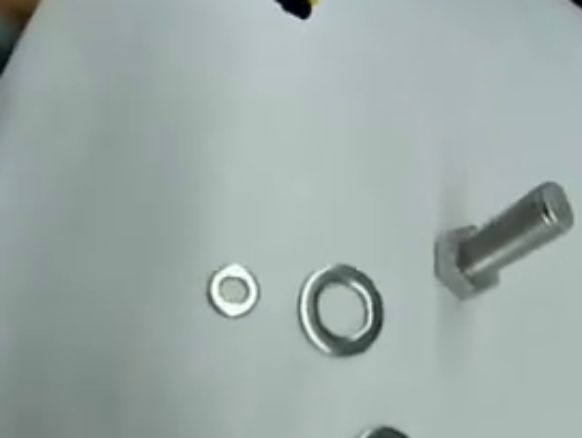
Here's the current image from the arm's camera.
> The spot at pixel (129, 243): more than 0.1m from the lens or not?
yes
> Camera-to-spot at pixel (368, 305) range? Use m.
0.179
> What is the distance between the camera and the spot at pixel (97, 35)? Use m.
0.208
